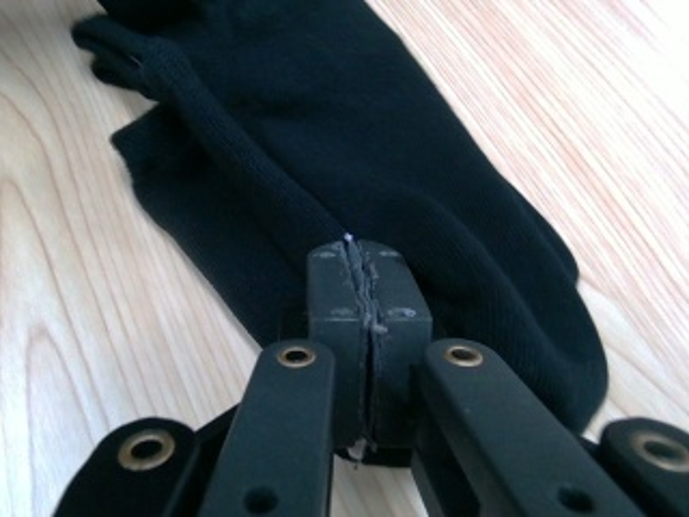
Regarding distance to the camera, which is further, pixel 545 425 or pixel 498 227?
pixel 498 227

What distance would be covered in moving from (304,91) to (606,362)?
0.330 ft

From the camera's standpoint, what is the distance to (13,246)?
0.390 ft

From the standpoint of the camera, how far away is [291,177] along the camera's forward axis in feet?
0.360

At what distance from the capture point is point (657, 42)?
16.0cm

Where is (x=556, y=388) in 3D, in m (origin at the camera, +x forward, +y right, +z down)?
(0.088, 0.039, 0.024)

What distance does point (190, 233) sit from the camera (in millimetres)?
112

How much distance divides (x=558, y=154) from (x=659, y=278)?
42 millimetres

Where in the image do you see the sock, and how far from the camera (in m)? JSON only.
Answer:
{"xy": [343, 130], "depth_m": 0.124}

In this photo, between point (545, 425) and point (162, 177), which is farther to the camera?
point (162, 177)

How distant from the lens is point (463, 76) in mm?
151

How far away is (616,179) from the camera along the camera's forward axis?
0.135 meters

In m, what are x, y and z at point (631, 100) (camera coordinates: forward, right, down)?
(0.149, 0.088, -0.049)

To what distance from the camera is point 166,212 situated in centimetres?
12.0

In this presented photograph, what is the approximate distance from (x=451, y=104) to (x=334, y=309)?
0.093 metres

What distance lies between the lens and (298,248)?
0.324ft

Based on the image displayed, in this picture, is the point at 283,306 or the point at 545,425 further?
the point at 283,306

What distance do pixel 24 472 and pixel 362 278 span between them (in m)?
0.084
